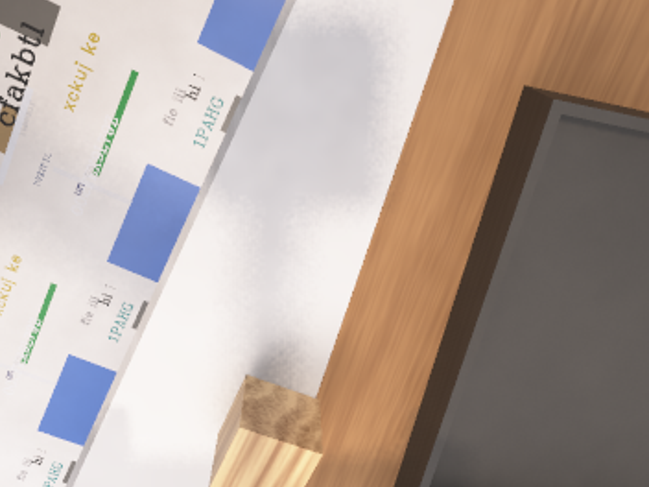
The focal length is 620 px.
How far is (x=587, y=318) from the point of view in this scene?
16.4 centimetres

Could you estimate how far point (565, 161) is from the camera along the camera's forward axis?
0.147m

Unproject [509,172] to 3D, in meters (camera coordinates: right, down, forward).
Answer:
(0.042, -0.016, 0.142)

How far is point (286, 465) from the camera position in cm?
15.5

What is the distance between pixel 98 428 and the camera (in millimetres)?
176

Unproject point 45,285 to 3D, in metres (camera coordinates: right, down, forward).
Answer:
(-0.394, 0.059, 0.877)

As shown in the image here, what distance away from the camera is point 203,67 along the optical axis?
771 millimetres

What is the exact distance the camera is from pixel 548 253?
6.15 inches

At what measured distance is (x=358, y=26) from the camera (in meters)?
0.137

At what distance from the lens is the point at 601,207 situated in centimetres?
15.2
